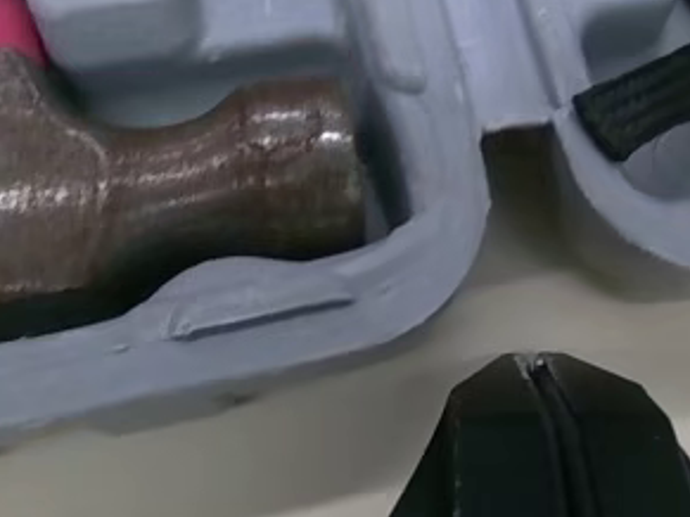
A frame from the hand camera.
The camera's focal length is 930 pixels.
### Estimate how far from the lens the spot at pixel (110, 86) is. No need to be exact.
Close to 0.10 m.

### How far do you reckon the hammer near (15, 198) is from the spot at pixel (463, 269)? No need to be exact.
That's roughly 0.04 m.

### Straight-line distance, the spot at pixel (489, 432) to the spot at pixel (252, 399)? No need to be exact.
Roughly 0.03 m in a straight line.

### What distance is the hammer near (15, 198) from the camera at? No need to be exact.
0.09 m or so.

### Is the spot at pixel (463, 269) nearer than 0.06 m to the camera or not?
No.

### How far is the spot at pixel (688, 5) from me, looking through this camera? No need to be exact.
I'd estimate 0.10 m.

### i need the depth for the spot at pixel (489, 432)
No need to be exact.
Roughly 0.08 m.

